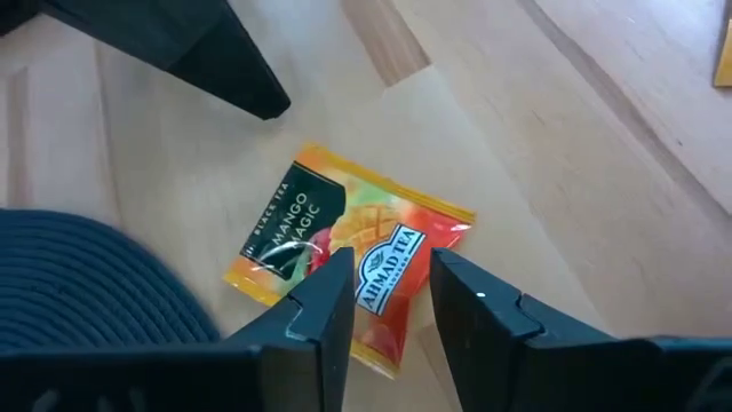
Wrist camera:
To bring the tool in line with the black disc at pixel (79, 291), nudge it left.
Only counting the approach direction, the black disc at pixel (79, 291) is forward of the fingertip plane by 4 cm.
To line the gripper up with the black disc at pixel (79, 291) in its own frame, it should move 13 cm to the left and 4 cm down.
